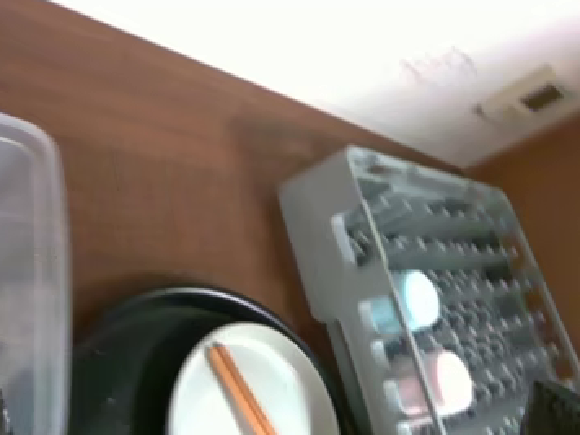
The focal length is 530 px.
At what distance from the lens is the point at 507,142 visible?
1080 millimetres

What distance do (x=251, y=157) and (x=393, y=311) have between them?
24.0cm

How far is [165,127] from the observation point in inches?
21.05

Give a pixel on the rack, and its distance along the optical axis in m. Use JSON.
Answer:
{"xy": [514, 282], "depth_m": 0.851}

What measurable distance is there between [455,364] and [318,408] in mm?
149

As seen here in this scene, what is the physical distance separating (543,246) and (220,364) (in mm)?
805

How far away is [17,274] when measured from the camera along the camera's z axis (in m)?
0.300

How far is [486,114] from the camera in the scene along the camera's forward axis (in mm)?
945

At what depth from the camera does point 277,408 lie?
1.570 feet

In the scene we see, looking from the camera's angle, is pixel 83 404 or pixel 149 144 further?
pixel 149 144

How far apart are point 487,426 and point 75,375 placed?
54.1cm

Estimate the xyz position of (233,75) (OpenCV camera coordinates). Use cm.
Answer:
(-7.1, -17.8, 66.4)

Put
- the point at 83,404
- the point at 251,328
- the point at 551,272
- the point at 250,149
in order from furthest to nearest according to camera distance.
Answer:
the point at 551,272 → the point at 250,149 → the point at 251,328 → the point at 83,404

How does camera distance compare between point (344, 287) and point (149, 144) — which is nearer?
point (149, 144)

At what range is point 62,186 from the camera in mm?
420

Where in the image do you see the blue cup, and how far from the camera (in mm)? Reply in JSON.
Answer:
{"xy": [416, 297], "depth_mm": 545}

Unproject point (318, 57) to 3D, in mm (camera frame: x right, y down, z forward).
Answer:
(35, -203, 677)

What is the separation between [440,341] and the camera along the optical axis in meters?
0.700

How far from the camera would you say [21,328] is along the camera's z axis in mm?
279
